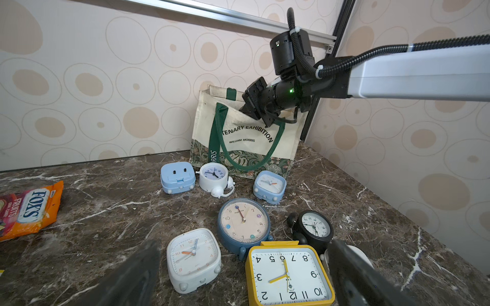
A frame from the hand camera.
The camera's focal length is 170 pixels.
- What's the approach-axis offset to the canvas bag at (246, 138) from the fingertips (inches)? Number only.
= 15.9
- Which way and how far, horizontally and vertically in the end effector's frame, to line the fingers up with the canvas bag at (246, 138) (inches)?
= right by 0.4; down by 4.0
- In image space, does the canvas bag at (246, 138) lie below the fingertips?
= no
